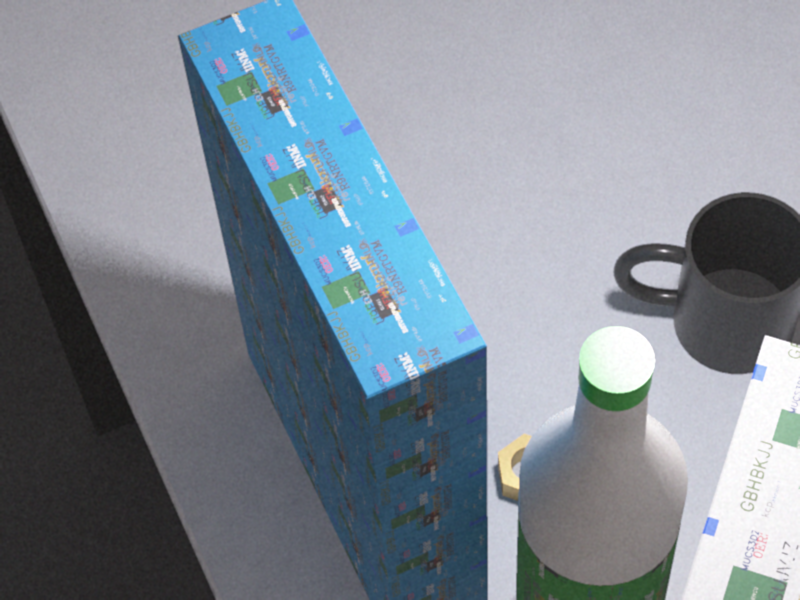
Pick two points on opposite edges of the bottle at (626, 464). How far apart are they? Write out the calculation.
True span: about 7.4 cm
Edges: (521, 462), (686, 466)
Span in the image = sqrt((686 - 521)^2 + (466 - 462)^2) = 165 px
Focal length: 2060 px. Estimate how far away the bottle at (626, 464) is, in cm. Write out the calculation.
Distance from the camera = focal length * true span / span in the image = 2060 * 7.4 / 165 = 92.4 cm
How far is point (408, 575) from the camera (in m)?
1.00
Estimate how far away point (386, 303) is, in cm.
83.9
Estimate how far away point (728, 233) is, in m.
1.15
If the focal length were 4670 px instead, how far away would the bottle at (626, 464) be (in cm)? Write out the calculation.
Distance from the camera = focal length * true span / span in the image = 4670 * 7.4 / 165 = 209.4 cm
